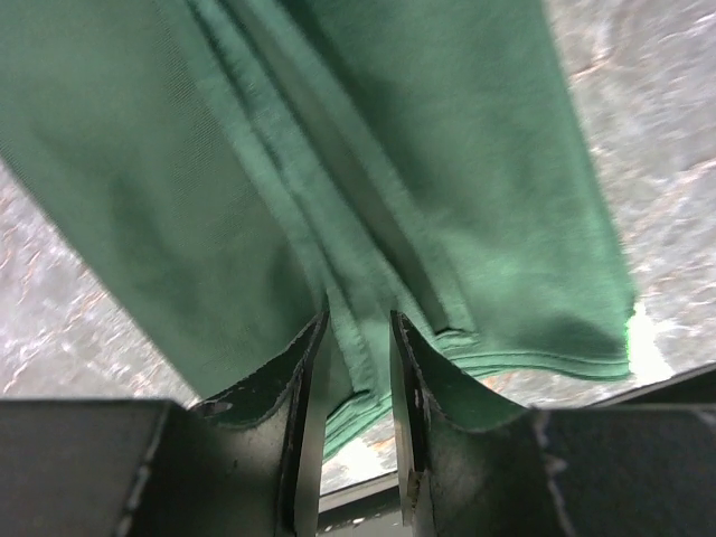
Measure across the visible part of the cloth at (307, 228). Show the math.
Real size ≈ 17.7 cm
Endpoints: (59, 228), (612, 228)
Size in pixels = 612 - 59 = 553 px
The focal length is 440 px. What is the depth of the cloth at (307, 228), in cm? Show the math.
Distance from the camera = focal length × real size / size in pixels = 440 × 17.7 / 553 = 14.1 cm
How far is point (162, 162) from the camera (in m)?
0.133
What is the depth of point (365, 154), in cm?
13.0
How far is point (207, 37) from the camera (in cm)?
11.8
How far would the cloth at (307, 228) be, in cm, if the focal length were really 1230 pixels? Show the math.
Distance from the camera = focal length × real size / size in pixels = 1230 × 17.7 / 553 = 39.4 cm
